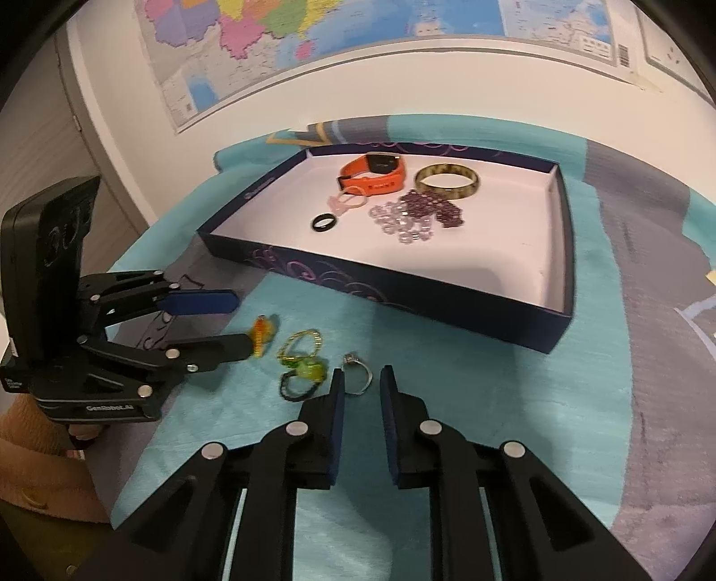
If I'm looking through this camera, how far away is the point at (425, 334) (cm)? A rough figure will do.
14 cm
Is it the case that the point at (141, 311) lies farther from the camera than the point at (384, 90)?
Nope
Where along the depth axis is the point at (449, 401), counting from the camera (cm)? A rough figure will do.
11 cm
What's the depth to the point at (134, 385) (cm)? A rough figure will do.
9 cm
